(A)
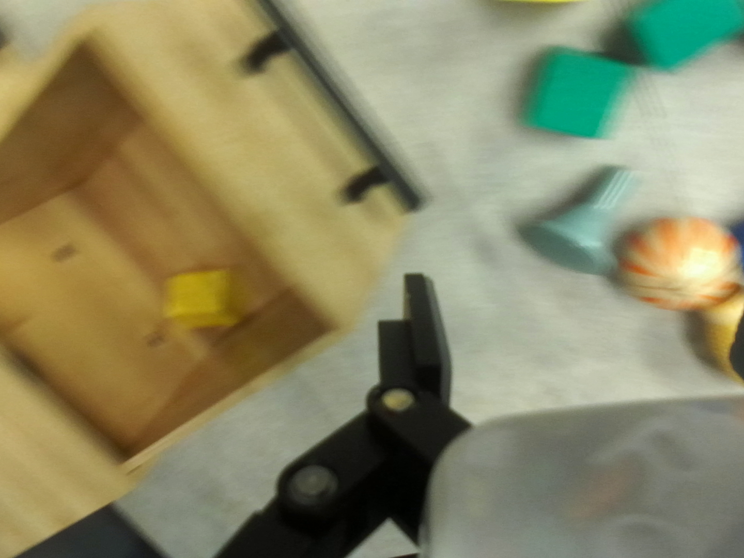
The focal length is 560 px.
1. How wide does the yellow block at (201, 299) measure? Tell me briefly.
Somewhere near 5.3 centimetres.
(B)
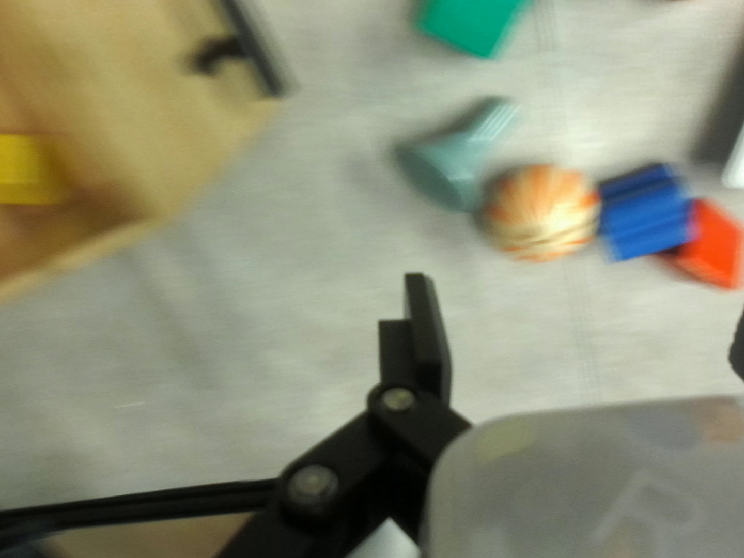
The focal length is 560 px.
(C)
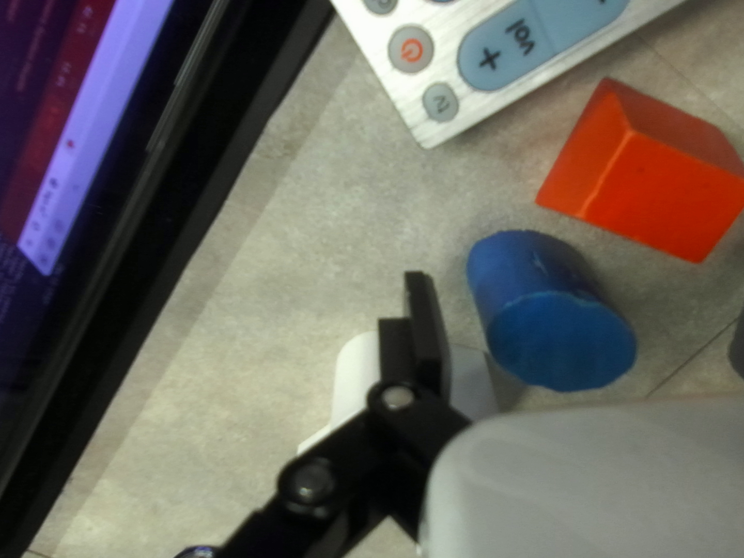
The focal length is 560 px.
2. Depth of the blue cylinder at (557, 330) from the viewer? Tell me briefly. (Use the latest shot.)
Estimated at 14.9 centimetres.
